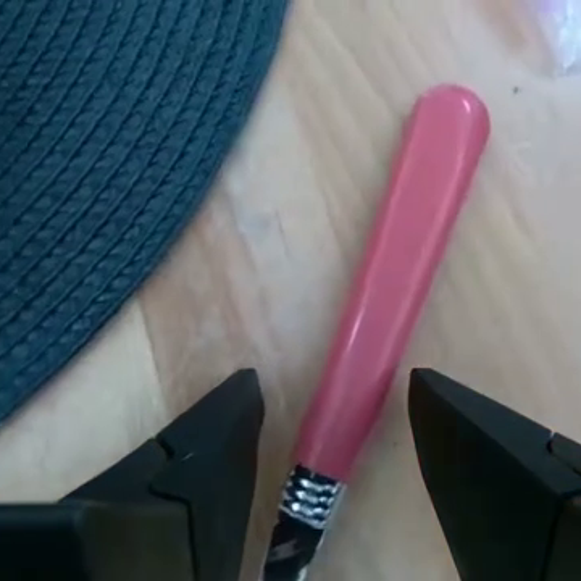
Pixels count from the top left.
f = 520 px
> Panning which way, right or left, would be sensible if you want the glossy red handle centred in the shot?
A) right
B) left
A
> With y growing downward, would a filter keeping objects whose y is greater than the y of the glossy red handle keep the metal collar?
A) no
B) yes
B
